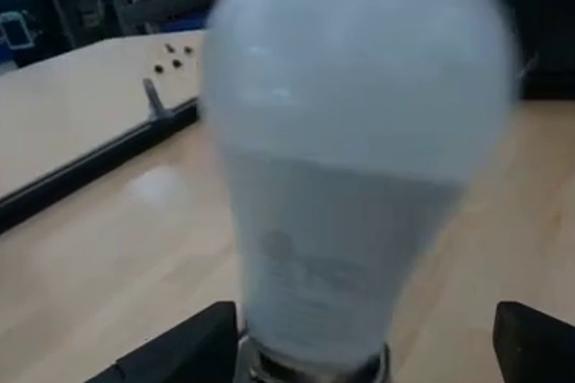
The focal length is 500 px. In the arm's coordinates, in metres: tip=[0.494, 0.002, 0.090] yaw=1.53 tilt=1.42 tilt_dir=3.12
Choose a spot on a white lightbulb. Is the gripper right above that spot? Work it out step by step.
White lightbulb: pixel (350, 143)
Going straight down, the gripper lands at: (368, 324)
Error right in the image: about 0.000 m
Error up in the image: about -0.013 m, after correcting for the viewing angle (in raw pixels, the point is above the landing spot)
Image right, in the arm's axes = (cos(yaw), sin(yaw)) = (cos(1.53), sin(1.53)) = (0.041, 0.999)
Image up, in the arm's axes = (-sin(yaw), cos(yaw)) = (-0.999, 0.041)
Move = error right * image right + error up * image up = 0.000 * (0.041, 0.999) + (-0.013) * (-0.999, 0.041) = (0.013, -0.001) m
Target = tip + move = (0.494, 0.002) + (0.013, -0.001) = (0.507, 0.001) m
Length of the move = sqrt(0.013^2 + (-0.001)^2) = 0.013 m
Lined up (within 0.02 m)? 0.013 < 0.02, so yes
